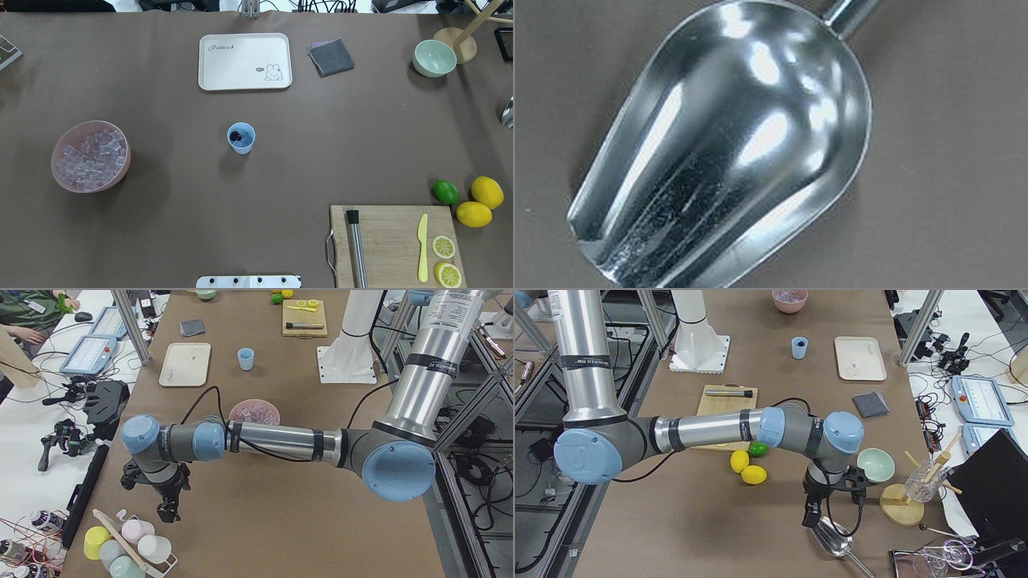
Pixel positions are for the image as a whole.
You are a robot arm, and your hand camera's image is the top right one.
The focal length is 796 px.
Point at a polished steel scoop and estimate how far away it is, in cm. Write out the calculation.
Location: (720, 159)
Opposite edges: (701, 10), (870, 105)
Apparent size = √((870 − 701)² + (105 − 10)²) = 194 px
Real size ≈ 8.0 cm
Distance = focal length × real size / apparent size = 796 × 8.0 / 194 = 32.8 cm
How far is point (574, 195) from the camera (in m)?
0.365
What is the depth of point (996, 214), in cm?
39.3
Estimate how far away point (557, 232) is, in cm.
36.6
